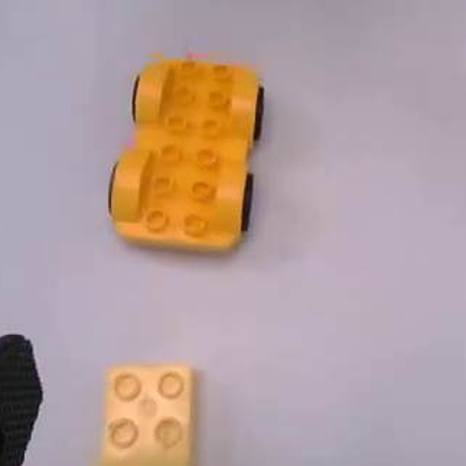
The pale yellow block near x=146, y=460: offset from the fingertips, in the hand frame? No need to be exact. Say it as you would aloud. Answer: Fifty-eight millimetres to the left; one hundred sixteen millimetres down; sixty-five millimetres forward.
